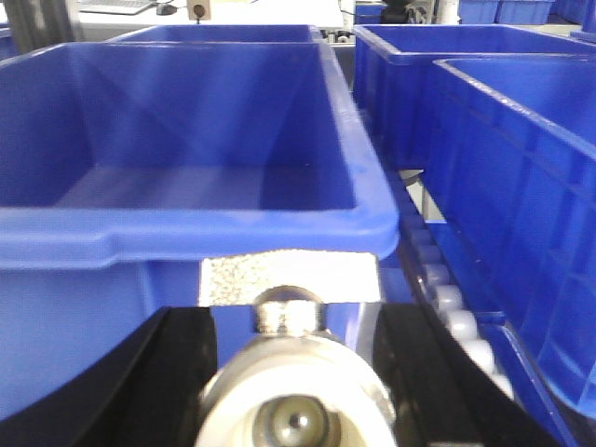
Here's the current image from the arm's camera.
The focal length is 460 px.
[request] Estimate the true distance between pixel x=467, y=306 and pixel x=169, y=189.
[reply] 37.7 cm
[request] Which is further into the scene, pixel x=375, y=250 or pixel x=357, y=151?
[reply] pixel x=357, y=151
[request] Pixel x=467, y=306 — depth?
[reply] 40.9 cm
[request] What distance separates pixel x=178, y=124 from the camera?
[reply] 63.0 cm
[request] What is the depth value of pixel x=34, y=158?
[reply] 50.5 cm
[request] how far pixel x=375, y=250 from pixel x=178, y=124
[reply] 49.6 cm
